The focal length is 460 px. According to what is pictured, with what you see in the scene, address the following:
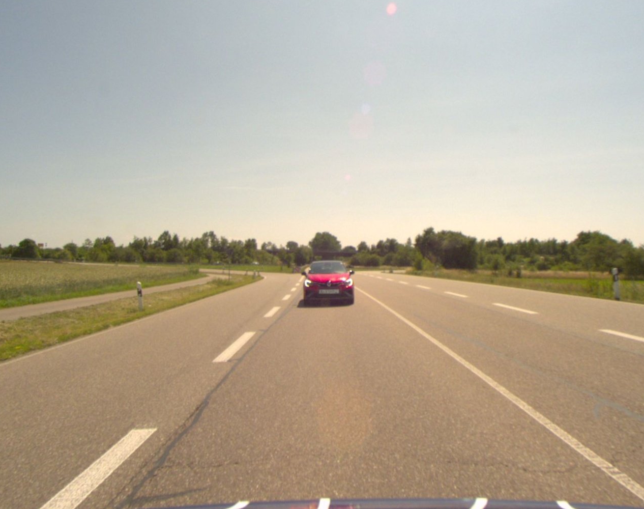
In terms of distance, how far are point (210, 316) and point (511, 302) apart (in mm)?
10395

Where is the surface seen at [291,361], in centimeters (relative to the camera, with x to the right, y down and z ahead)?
(-50, 180, 776)

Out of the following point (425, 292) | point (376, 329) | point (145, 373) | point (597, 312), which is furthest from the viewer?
point (425, 292)

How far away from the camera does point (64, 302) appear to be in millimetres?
21282

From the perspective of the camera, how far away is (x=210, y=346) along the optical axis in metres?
9.35

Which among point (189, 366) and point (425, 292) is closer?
point (189, 366)

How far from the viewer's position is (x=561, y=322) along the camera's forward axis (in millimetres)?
11049

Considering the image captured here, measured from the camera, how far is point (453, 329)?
34.8 ft

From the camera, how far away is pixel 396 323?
11786mm

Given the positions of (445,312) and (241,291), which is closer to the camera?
(445,312)

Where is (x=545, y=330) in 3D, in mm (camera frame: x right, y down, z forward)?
(4930, 1675, 10121)

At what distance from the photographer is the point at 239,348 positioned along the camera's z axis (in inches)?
354

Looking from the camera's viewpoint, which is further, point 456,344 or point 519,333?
point 519,333

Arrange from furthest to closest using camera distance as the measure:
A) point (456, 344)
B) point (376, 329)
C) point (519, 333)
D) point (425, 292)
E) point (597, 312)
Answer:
point (425, 292) → point (597, 312) → point (376, 329) → point (519, 333) → point (456, 344)

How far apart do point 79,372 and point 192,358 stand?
1.79 meters

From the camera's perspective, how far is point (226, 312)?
1570cm

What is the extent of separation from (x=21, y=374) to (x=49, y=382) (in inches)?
36.4

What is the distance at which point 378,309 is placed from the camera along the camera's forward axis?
1520cm

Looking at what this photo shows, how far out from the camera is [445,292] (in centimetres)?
2136

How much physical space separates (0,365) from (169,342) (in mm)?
3010

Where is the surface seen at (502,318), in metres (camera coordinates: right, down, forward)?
(4.75, 1.69, 12.06)

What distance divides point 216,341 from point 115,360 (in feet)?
7.00

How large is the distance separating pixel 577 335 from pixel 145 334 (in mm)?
9727
